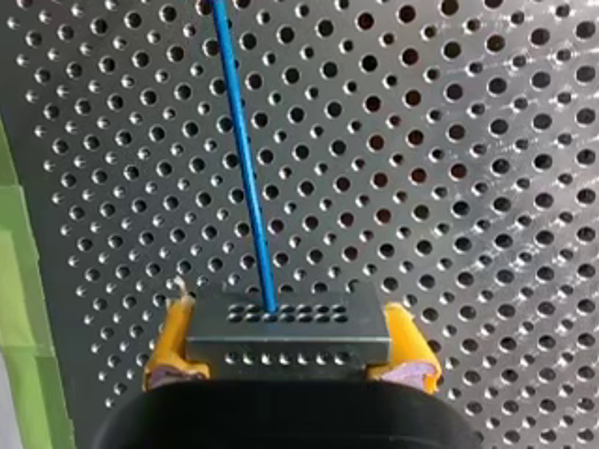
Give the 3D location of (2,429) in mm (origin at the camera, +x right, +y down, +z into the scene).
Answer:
(-213, 147, 394)

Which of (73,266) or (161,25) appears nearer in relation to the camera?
(161,25)

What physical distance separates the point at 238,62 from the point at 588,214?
196mm

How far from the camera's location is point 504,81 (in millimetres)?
286

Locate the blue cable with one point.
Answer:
(242, 152)

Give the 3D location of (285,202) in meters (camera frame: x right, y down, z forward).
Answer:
(-0.008, -0.012, 0.316)

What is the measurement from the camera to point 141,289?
0.346 metres

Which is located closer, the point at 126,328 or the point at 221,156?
the point at 221,156

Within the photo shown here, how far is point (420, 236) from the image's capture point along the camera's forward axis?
1.017 feet

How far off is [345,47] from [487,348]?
183 mm

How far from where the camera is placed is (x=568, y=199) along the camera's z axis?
29.4cm

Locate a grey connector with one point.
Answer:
(289, 324)

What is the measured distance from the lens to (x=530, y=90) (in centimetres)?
28.3

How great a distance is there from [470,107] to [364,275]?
106 millimetres

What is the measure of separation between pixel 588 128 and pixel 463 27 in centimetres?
7.9

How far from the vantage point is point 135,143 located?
1.047 feet

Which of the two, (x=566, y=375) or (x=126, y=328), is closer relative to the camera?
(x=566, y=375)

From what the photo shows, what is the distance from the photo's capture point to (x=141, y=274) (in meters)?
0.341

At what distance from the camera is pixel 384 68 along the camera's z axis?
0.951 ft
